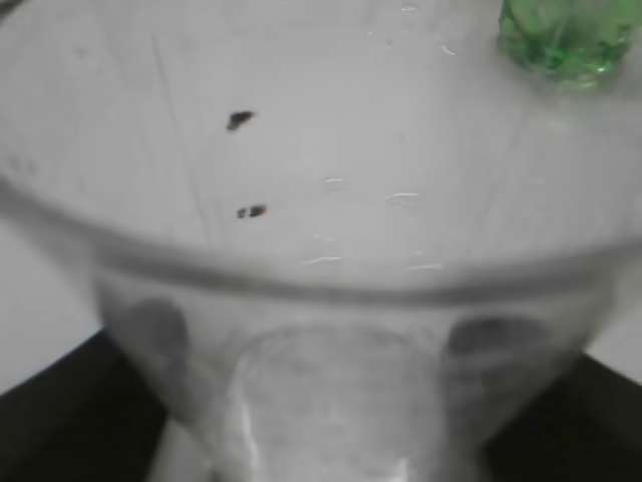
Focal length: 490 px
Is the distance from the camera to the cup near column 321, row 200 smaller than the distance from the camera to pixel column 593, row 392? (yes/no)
no

